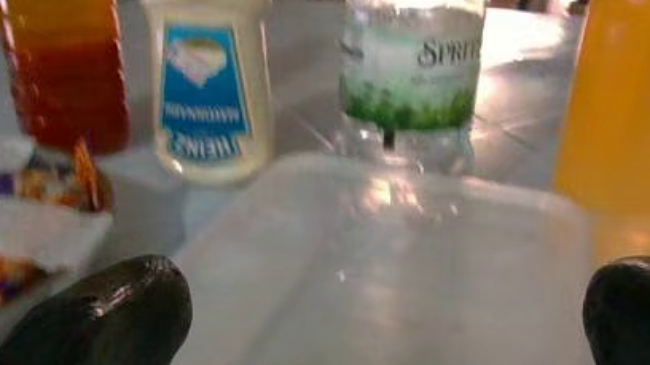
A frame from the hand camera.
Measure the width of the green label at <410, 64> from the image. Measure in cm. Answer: 5.8 centimetres
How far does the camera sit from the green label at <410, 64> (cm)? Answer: 26.5 centimetres
